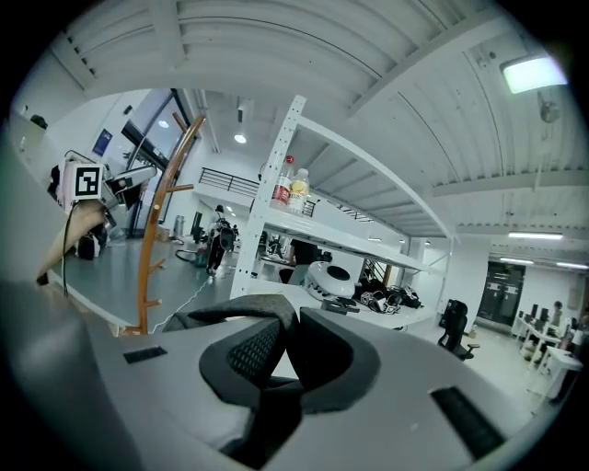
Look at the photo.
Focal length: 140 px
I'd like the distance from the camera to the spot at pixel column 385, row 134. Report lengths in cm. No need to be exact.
roughly 128cm
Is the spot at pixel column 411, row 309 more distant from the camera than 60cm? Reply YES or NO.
YES
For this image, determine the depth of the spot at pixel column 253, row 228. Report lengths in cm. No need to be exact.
roughly 43cm
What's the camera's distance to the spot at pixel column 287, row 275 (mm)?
roughly 2994mm
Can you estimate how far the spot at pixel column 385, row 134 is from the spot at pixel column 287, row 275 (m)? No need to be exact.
roughly 2.98m
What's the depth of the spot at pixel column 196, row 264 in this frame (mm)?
roughly 3137mm
